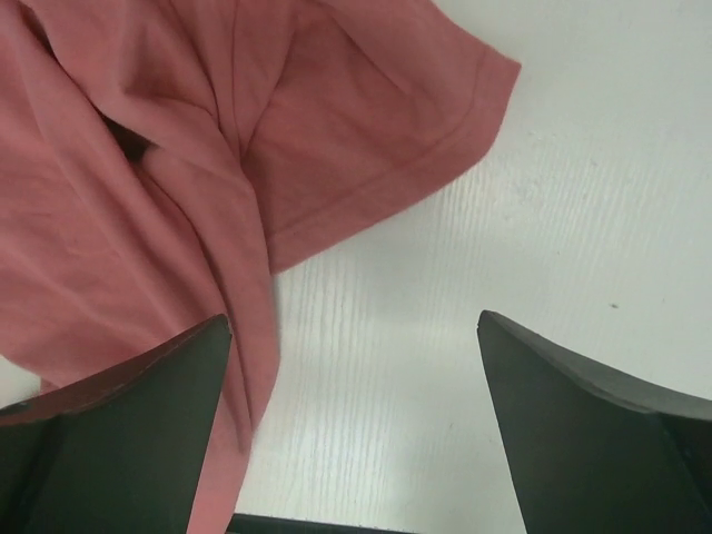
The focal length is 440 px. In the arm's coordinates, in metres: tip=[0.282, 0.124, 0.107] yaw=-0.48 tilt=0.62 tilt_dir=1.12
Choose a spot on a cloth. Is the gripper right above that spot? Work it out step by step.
Cloth: at (194, 145)
Where the gripper would land: (358, 260)
Offset right in the image: about -0.074 m
Offset up in the image: about 0.062 m
Image right, in the arm's axes = (cos(yaw), sin(yaw)) = (cos(-0.48), sin(-0.48)) = (0.887, -0.462)
Image up, in the arm's axes = (-sin(yaw), cos(yaw)) = (0.462, 0.887)
Move = offset right * image right + offset up * image up = -0.074 * (0.887, -0.462) + 0.062 * (0.462, 0.887) = (-0.037, 0.089) m
Goal = tip + move = (0.282, 0.124) + (-0.037, 0.089) = (0.245, 0.213) m
Length of the move = sqrt((-0.037)^2 + 0.089^2) = 0.096 m
Lined up (within 0.02 m)? 0.096 >= 0.02, so no
